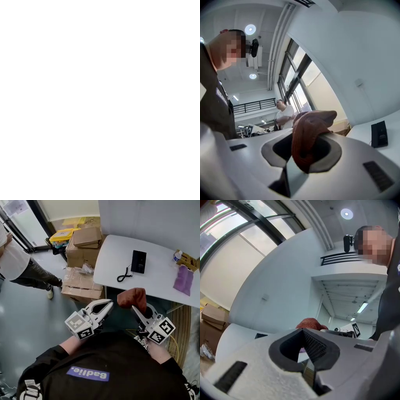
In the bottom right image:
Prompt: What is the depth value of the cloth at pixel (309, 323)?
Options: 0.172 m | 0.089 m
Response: 0.172 m

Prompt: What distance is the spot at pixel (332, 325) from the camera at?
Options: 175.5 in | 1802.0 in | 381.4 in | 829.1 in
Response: 175.5 in

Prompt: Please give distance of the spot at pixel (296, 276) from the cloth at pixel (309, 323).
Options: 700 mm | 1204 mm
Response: 1204 mm

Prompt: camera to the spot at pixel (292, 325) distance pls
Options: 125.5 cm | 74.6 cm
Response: 125.5 cm

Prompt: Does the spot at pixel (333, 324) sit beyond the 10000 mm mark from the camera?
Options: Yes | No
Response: No

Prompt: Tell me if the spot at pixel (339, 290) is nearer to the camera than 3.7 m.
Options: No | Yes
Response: Yes

